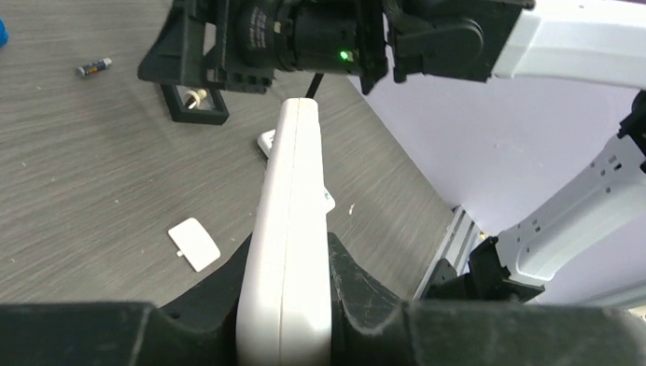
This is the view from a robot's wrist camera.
(1) Camera-to-point at (45, 134) range?
A: 0.345m
B: 0.752m
Solution: A
(2) i need the depth for the point at (493, 218)
A: 0.432m
B: 0.842m
Solution: B
(3) Can you tell how much farther the camera is from the point at (423, 119) than from the point at (570, 354)?
A: 1.474m
B: 0.787m
Solution: B
(4) Let me check the distance from the point at (493, 218) to the point at (338, 338).
A: 0.838m
B: 8.049m
C: 3.786m
D: 1.781m
Solution: A
(5) I'd like the distance from the camera to the point at (273, 122).
A: 0.585m
B: 1.219m
C: 0.281m
Solution: A
(6) How far away from the viewer does the point at (225, 100) sit?
A: 0.261m
B: 0.126m
C: 0.537m
Solution: C
(7) Depth to the point at (338, 338), please.
A: 0.079m
B: 0.044m
Solution: A
